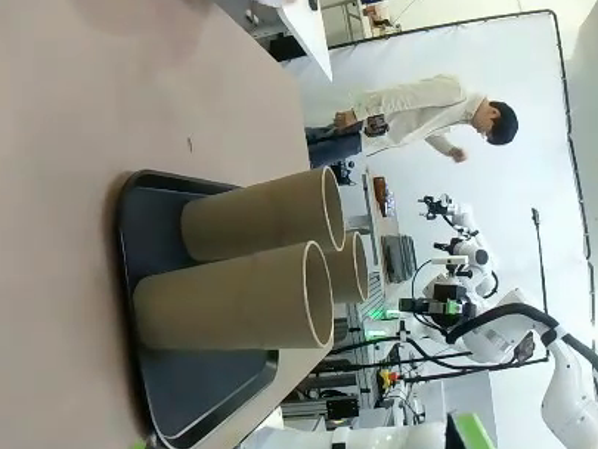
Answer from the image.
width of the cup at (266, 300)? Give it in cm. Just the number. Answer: 7.1
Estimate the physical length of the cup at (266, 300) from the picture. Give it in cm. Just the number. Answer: 16.8
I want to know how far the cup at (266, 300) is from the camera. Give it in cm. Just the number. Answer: 38.5
